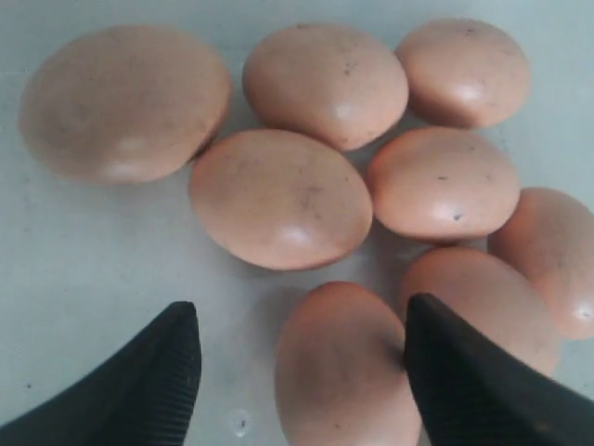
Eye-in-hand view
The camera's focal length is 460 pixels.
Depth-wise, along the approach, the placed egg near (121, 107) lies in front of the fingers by 1.5cm.
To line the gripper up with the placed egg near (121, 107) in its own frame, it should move 4.5cm left and 5.6cm up.
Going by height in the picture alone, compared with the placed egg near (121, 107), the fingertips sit lower.
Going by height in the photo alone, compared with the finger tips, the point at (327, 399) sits lower.
